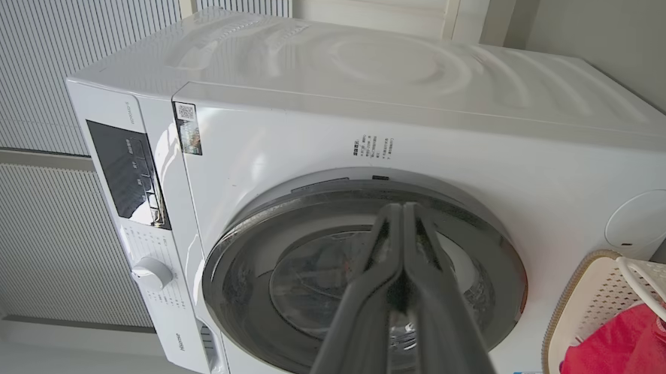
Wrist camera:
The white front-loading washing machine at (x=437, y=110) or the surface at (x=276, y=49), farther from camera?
surface at (x=276, y=49)
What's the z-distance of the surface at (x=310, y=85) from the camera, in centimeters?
49.4
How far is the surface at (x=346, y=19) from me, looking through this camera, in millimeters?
1250
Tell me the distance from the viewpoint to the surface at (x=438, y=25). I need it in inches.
48.8
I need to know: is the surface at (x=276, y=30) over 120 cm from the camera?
nope
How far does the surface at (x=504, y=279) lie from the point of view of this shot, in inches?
19.1
